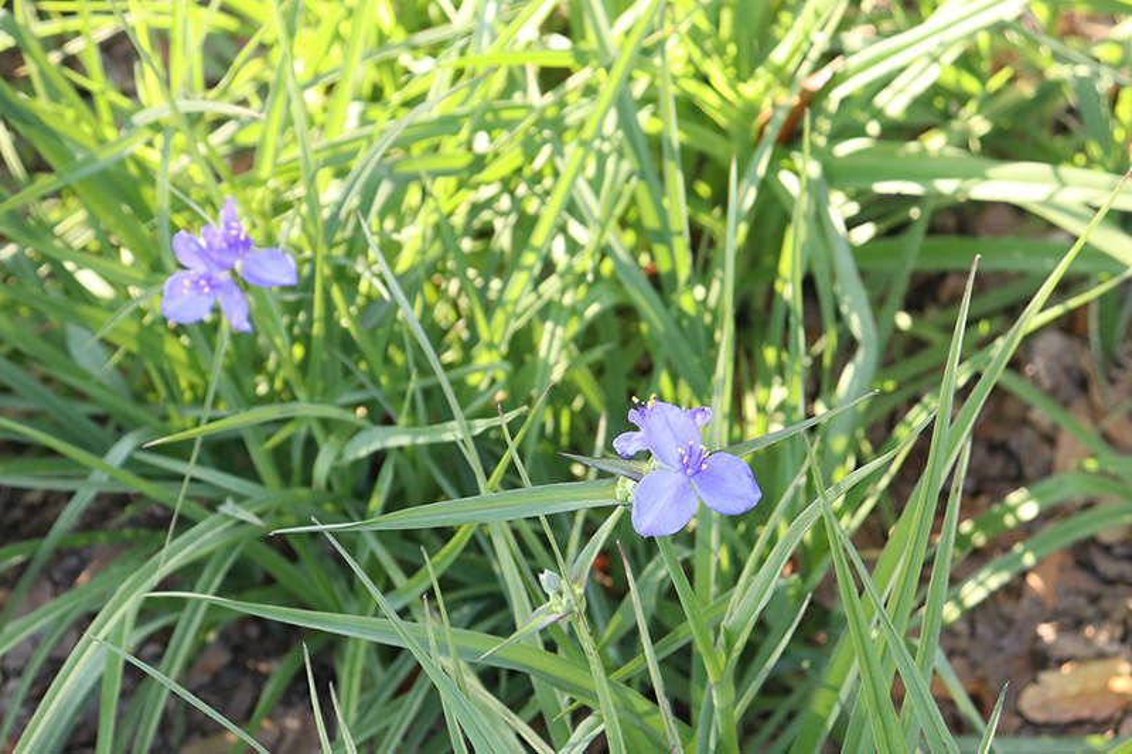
* **distance from camera to the sunlit grass blade at (486, 508):** 399 mm.
* **farther of point (415, 277) and the flower petal at (662, 504):** Point (415, 277).
* **point (344, 494) camera distance:** 582 mm.
